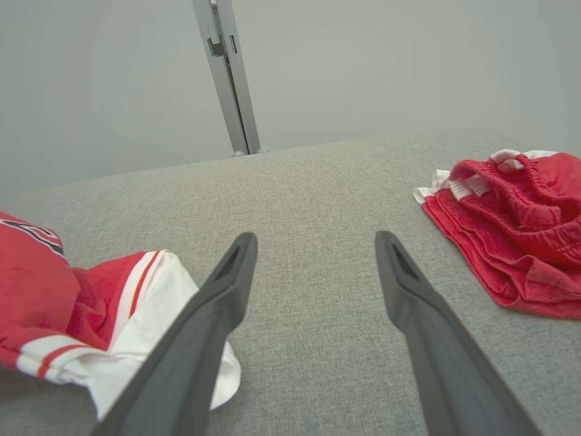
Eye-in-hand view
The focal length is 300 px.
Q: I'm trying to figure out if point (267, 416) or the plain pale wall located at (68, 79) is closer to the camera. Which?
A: Point (267, 416) is closer.
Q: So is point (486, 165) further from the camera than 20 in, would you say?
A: no
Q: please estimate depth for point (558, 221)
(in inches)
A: I'd estimate 7.2 in.
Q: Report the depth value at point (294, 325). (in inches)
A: It's roughly 7.8 in from the lens.
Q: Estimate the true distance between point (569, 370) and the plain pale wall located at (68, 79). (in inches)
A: About 37.1 in, straight-line.
